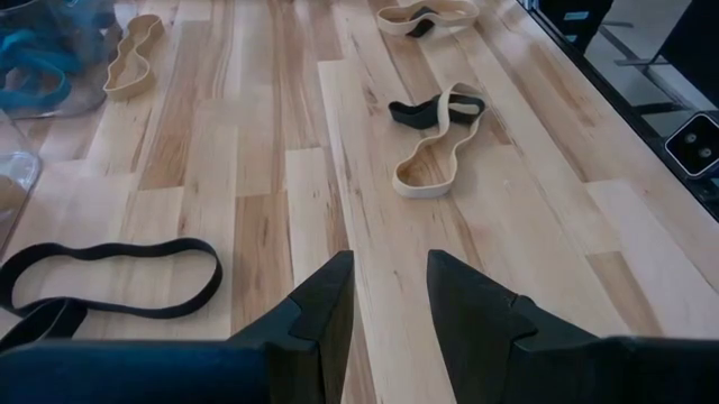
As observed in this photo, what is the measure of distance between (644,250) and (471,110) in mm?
191

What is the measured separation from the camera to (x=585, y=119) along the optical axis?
384 mm

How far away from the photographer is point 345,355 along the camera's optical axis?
0.09 metres

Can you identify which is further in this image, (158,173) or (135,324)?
(158,173)

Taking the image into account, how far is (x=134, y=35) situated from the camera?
0.43 meters

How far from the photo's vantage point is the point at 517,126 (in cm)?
37.3

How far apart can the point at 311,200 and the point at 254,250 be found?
0.06 meters

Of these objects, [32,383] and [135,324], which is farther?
[135,324]

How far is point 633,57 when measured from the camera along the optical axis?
2.04 meters

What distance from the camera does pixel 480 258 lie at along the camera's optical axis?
279mm

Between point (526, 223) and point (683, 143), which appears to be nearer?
point (526, 223)

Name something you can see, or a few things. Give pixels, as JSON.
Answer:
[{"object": "black band", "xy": [112, 269]}]

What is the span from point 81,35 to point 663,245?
59.4 cm

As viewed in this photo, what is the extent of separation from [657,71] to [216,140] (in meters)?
2.46

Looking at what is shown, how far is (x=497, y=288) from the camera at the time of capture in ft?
0.26

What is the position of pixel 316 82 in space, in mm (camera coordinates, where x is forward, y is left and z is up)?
(405, 51, 137)

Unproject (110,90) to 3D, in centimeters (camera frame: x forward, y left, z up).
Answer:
(36.7, 25.6, 11.7)

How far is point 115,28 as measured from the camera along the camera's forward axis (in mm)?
422
